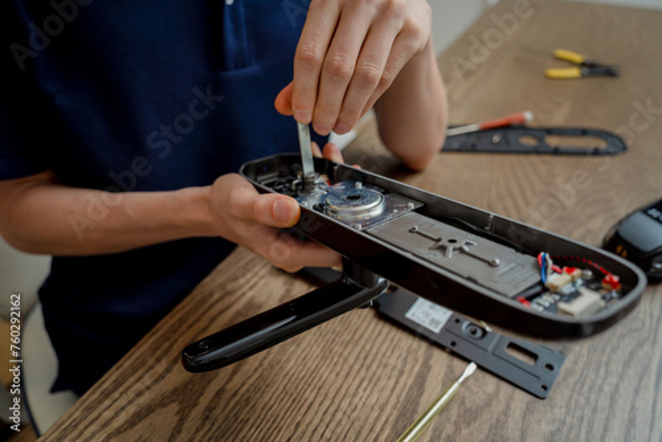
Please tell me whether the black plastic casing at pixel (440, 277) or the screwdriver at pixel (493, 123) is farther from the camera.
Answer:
the screwdriver
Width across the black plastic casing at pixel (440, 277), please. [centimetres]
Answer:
6.4 cm
